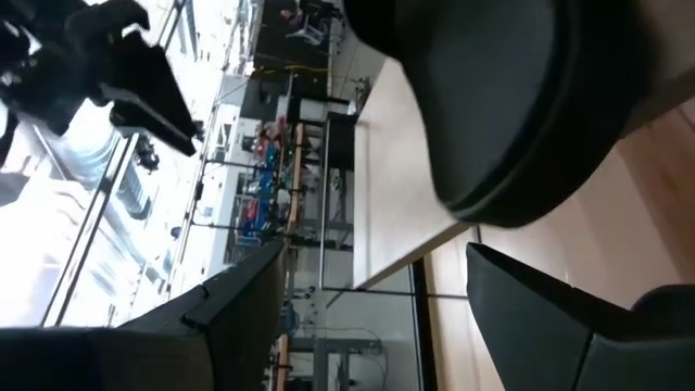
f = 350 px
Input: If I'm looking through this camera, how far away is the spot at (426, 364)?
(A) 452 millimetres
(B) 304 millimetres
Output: (A) 452 millimetres
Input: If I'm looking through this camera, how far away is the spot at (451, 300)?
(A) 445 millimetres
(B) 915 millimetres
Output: (A) 445 millimetres
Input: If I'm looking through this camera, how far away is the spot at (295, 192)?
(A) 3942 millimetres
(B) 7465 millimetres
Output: (A) 3942 millimetres
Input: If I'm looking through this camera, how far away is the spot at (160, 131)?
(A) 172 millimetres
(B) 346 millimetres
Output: (B) 346 millimetres
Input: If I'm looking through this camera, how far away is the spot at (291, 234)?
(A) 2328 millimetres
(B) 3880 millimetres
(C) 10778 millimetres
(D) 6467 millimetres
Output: (B) 3880 millimetres
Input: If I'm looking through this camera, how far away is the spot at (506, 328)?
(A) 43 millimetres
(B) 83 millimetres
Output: (B) 83 millimetres
